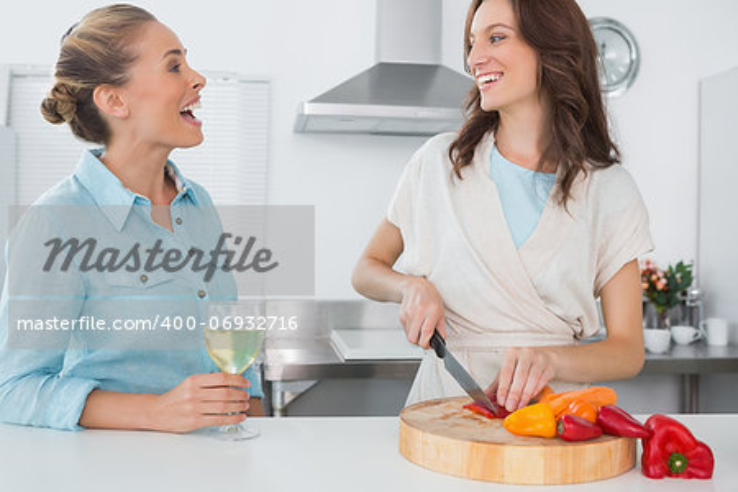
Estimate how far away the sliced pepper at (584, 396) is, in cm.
110.9
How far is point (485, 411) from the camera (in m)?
1.167
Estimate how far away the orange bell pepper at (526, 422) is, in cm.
104.9
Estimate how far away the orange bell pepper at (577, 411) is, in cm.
107.3
